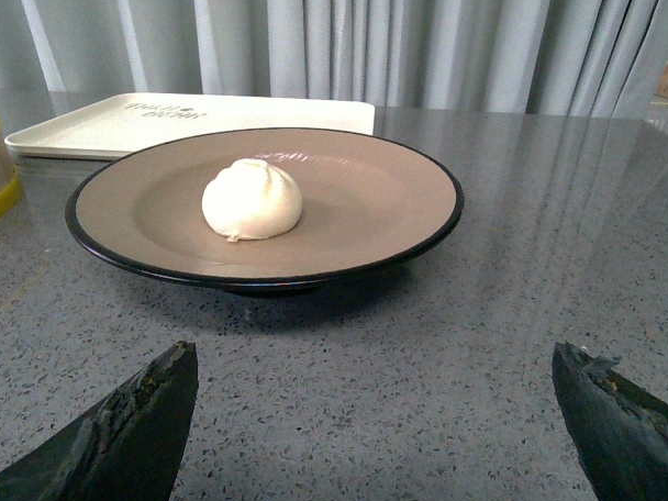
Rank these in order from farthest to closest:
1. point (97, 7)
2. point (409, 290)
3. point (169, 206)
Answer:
point (97, 7) > point (169, 206) > point (409, 290)

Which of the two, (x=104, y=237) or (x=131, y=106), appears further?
(x=131, y=106)

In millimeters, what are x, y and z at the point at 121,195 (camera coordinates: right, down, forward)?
(-124, -32, 254)

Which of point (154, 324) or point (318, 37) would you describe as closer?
point (154, 324)

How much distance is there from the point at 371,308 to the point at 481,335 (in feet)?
0.19

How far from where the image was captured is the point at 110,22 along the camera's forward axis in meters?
0.70

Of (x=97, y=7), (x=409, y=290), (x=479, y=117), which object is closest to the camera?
(x=409, y=290)

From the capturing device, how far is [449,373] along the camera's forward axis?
0.19 meters

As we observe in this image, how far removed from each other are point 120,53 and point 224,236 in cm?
63.5

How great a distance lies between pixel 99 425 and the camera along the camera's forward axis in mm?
69

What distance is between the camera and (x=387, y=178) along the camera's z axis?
298mm

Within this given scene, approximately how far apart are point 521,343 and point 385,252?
0.274 ft

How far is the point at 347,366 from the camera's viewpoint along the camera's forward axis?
0.20m

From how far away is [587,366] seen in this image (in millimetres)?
88

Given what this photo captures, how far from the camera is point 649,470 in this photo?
0.237 ft

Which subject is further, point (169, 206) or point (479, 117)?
point (479, 117)

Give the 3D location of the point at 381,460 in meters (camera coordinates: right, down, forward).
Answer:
(0.017, 0.076, 0.155)

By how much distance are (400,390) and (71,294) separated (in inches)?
7.24

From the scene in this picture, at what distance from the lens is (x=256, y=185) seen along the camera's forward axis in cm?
23.6

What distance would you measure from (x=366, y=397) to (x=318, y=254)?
0.266 feet

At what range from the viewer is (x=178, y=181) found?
294 mm

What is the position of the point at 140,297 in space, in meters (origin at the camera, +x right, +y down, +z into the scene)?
(-0.106, 0.026, 0.237)

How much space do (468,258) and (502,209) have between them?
0.307ft
